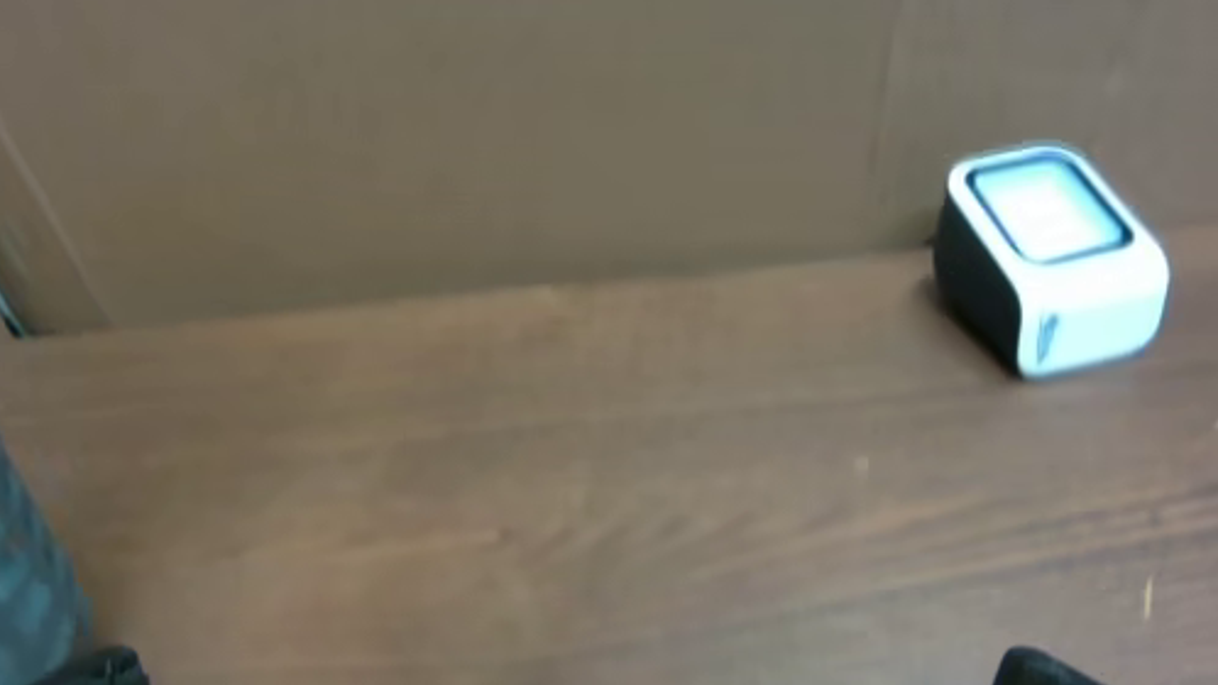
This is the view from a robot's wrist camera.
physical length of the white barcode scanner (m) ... 0.150
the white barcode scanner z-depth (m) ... 0.446
